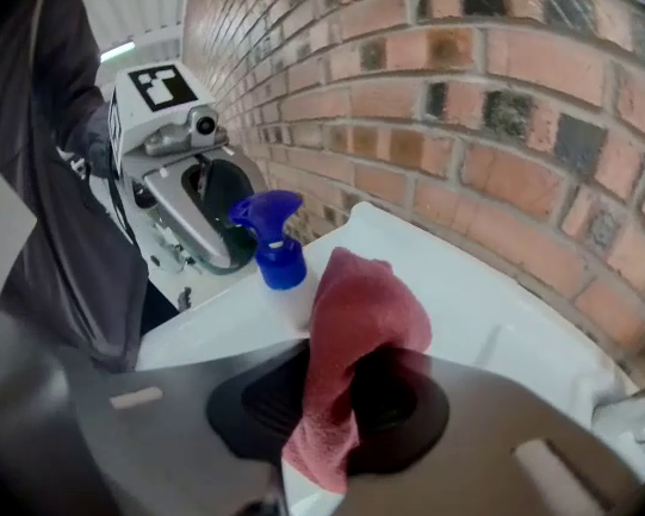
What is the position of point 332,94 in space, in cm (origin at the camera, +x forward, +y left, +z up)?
(23.9, -1.4, 27.5)

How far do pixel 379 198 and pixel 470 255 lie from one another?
0.545 feet

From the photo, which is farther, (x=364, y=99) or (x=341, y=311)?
(x=364, y=99)

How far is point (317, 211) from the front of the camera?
1.584 ft

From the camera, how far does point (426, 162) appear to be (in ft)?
0.625

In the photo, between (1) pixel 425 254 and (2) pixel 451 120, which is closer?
(2) pixel 451 120

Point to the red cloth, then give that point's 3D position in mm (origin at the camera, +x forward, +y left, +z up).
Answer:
[357, 319], at (79, -15, -28)

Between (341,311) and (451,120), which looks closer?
(341,311)

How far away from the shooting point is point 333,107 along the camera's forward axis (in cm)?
25.5

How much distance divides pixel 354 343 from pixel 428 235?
0.226m

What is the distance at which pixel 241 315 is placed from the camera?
0.220m

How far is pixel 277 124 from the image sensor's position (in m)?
0.422

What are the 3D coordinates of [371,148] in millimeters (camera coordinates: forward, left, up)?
(245, -74, 169)

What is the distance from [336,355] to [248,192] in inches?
6.06

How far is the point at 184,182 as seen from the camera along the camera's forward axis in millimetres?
112

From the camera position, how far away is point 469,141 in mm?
136

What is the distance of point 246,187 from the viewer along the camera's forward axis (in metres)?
0.157

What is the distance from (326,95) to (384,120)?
0.438 feet
